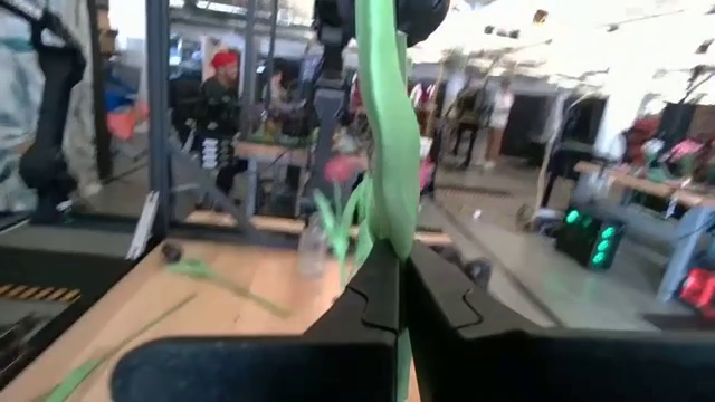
1. Which is at a greater distance from the camera, pixel <217, 225> or pixel <113, 194>? Tell me briefly.
Farther: pixel <113, 194>
2. Which is nearest the camera out of pixel <268, 239> and pixel <615, 220>? Answer in a sentence.
It looks like pixel <268, 239> is nearer.
3. depth from camera for pixel <79, 271>
A rough figure will do. Tell me briefly.
Looks like 674 millimetres.
4. At what distance from the camera does pixel <67, 355> appear? A rough figure will do. Tell me briefly.
Maybe 487 millimetres.
